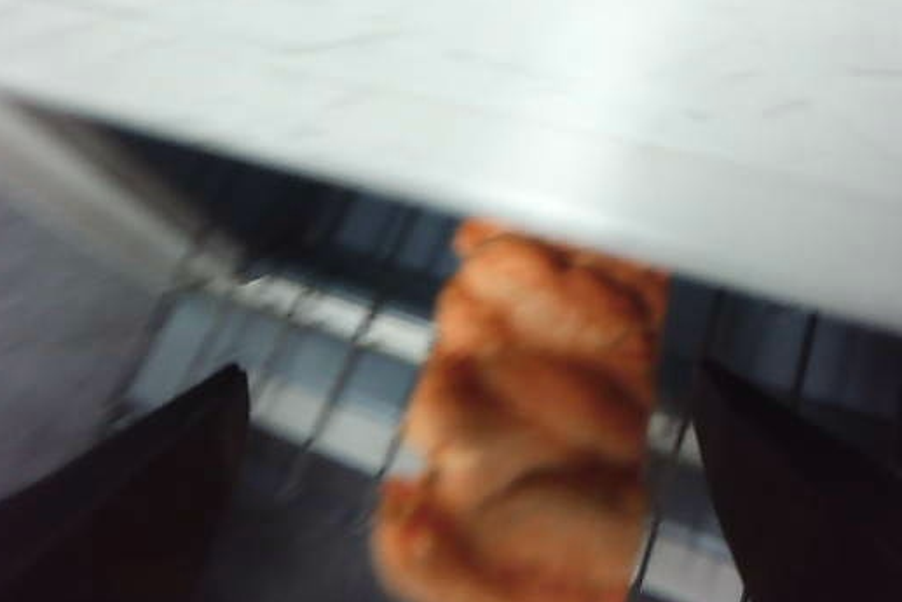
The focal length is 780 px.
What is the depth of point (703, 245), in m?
0.09
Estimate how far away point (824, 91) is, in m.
0.09
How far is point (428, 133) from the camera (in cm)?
10.2
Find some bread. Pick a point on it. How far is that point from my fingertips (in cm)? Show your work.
Where the fingertips would meet: pixel (475, 388), depth ~ 12.3 cm
Bread: pixel (533, 419), depth ~ 16.3 cm
Ahead = object depth - fingertip depth = 16.3 - 12.3 = 4.0 cm
Right of the fingertips ~ 1.2 cm
Down from the fingertips ~ 1.6 cm
Total distance = sqrt(ahead**2 + right**2 + down**2) = sqrt(4.0**2 + 1.2**2 + 1.6**2) = 4.5 cm
